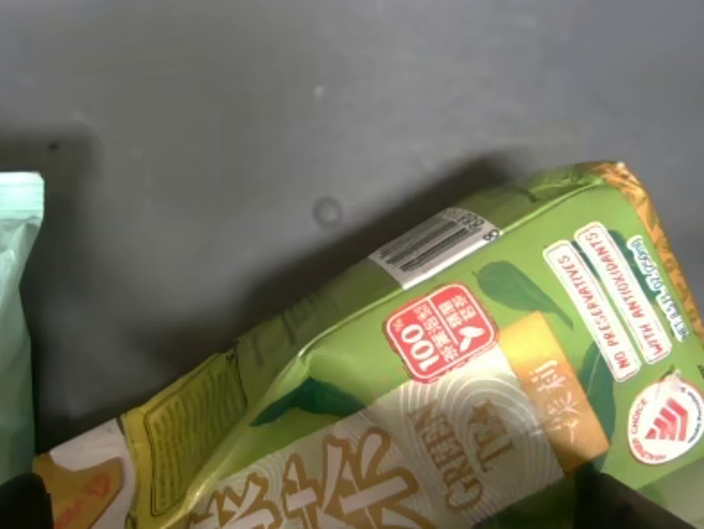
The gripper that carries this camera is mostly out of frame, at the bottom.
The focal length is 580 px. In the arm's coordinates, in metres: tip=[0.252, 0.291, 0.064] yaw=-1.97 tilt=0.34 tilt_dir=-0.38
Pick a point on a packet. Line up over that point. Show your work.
Packet: pixel (364, 445)
Spot straight below the gripper: (296, 507)
Error right in the picture ~ 0.011 m
Error up in the picture ~ 0.011 m
Picture right, in the arm's axes = (cos(yaw), sin(yaw)) = (cos(-1.97), sin(-1.97)) = (-0.389, -0.921)
Picture up, in the arm's axes = (-sin(yaw), cos(yaw)) = (0.921, -0.389)
Move = error right * picture right + error up * picture up = 0.011 * (-0.389, -0.921) + 0.011 * (0.921, -0.389) = (0.006, -0.014) m
Target = tip + move = (0.252, 0.291) + (0.006, -0.014) = (0.258, 0.277) m
Distance to move = sqrt(0.006**2 + (-0.014)**2) = 0.015 m
Lined up already (within 0.02 m)? 0.015 < 0.02, so yes
